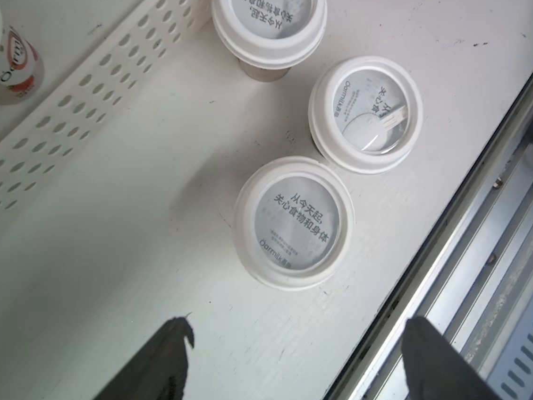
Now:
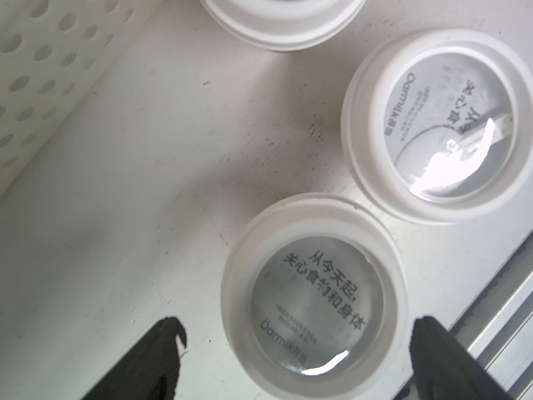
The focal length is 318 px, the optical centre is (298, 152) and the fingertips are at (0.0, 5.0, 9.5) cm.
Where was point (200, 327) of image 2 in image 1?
[203, 291]
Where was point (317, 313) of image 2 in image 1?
[297, 234]
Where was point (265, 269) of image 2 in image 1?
[261, 204]
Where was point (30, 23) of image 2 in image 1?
[117, 49]
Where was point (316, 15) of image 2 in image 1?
[291, 47]
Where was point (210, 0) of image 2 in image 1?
[228, 37]
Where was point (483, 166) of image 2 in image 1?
[393, 134]
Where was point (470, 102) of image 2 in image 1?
[384, 100]
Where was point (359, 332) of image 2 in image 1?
[325, 243]
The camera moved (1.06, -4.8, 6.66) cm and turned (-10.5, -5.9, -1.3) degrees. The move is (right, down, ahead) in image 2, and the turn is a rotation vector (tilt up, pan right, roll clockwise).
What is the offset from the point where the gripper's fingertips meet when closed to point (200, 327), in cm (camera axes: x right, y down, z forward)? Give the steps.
Same point in image 1: (203, 291)
Lens distortion: small
Without the rotation = (203, 291) rotated by (10.5, 5.9, 1.3) degrees = (240, 222)
Parallax in y = 222 - 327 = -105 px
Pixels from centre = 222 - 152 = 70 px
Depth = (focal length * move down - pixels from centre * move ahead) / parallax = (318 * (-4.8) - 70 * 6.66) / (-105) = (-1526.4 - 466.2) / (-105) = -1992.6 / (-105) = 19.0 cm
Right of the camera ≈ -5.8 cm
Down from the camera ≈ 9.8 cm
From the fingertips = (right, down, depth) - fingertips = (-5.8, 9.8, 19.0) - (0.0, 5.0, 9.5) = (-5.8, 4.8, 9.5) cm
If I closed now, would that point be between the fingertips? no
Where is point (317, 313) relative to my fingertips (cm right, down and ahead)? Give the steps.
Same point in image 1: (297, 234)
Lens distortion: small
Without the rotation = (297, 234) rotated by (10.5, 5.9, 1.3) degrees = (328, 175)
Parallax in y = 175 - 313 = -138 px
Pixels from centre = 175 - 152 = 23 px
Depth = (focal length * move down - pixels from centre * move ahead) / parallax = (318 * (-4.8) - 23 * 6.66) / (-138) = (-1526.4 - 153.18) / (-138) = -1679.58 / (-138) = 12.2 cm
Right of the camera ≈ 0.7 cm
Down from the camera ≈ 5.8 cm
From the fingertips = (right, down, depth) - fingertips = (0.7, 5.8, 12.2) - (0.0, 5.0, 9.5) = (0.7, 0.8, 2.7) cm
If I closed now, would that point be between the fingertips? no
